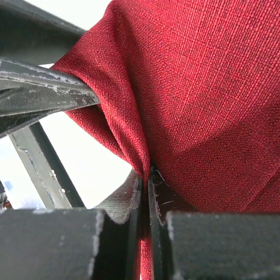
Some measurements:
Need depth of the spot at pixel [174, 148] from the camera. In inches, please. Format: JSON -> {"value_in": 4.7}
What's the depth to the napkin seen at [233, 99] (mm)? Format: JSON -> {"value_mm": 92}
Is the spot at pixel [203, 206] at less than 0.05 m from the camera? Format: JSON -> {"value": false}
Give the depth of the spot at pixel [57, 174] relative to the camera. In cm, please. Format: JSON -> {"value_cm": 31.3}
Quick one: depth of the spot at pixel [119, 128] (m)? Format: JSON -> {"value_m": 0.121}
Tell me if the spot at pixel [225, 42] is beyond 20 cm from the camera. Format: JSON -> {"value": false}
